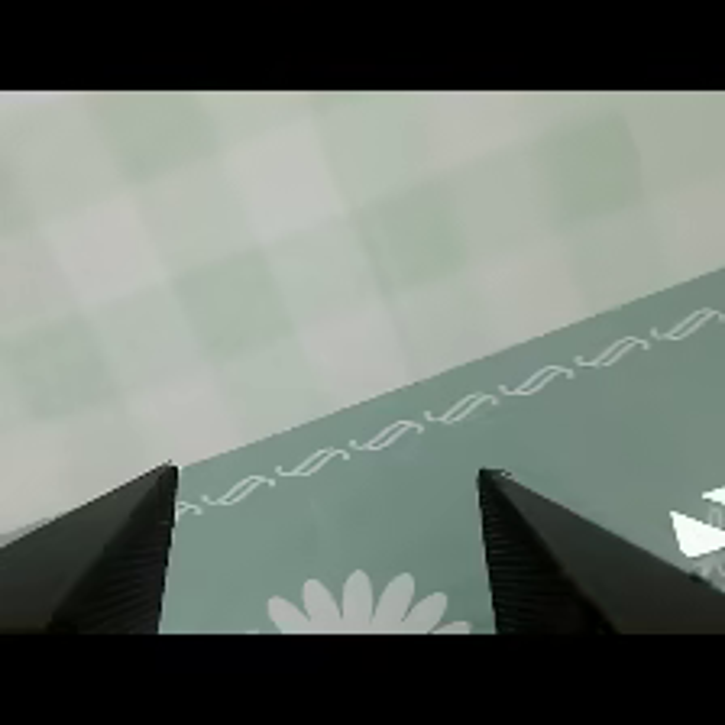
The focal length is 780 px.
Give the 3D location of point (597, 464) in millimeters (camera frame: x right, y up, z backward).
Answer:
(116, -40, -347)

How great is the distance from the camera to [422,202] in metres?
0.313

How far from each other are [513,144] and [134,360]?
0.177 meters

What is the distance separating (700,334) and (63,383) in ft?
0.890

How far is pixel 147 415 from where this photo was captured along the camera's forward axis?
0.328 metres

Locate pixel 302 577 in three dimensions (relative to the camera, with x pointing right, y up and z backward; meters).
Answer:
(-0.016, -0.092, -0.353)

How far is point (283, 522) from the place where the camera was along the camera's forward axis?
345 mm

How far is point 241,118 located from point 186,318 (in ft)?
0.270

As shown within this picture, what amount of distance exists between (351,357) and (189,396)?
70 millimetres

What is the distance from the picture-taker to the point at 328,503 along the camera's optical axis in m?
0.344

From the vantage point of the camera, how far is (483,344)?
33.0cm

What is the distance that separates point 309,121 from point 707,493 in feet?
0.792

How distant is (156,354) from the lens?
1.055 feet

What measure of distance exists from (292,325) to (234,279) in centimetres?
3.0

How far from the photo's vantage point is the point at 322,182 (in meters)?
0.309

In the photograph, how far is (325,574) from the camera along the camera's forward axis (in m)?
0.353

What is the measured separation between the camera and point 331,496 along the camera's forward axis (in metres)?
0.343

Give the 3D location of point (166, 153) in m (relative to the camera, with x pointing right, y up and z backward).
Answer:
(-0.066, 0.086, -0.301)
